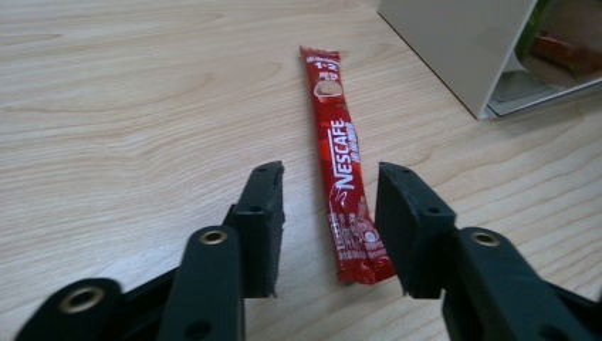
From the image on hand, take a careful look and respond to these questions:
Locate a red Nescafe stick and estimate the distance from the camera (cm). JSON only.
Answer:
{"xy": [344, 164], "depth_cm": 13.5}

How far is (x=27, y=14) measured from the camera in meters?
0.188

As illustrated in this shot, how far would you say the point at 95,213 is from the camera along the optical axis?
0.410ft

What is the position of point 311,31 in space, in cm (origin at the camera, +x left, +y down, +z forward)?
(-0.7, -9.9, 21.9)

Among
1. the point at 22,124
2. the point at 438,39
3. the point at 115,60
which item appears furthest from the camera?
the point at 438,39

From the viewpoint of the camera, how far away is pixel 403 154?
0.165 m

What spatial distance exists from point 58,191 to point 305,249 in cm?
10.6

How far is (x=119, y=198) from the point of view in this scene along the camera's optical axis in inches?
5.12

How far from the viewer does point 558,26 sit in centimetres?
14.8

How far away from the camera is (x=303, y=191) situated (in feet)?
0.473

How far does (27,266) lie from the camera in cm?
11.1

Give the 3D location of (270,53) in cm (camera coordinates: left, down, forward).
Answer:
(2.0, -7.6, 19.9)

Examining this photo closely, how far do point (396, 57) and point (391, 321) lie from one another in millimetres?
172

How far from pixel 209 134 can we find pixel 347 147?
6.9 centimetres

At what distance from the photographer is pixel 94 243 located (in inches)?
4.66

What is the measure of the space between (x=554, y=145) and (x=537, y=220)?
0.062 meters

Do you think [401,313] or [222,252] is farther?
[401,313]

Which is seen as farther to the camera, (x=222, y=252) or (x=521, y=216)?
(x=521, y=216)
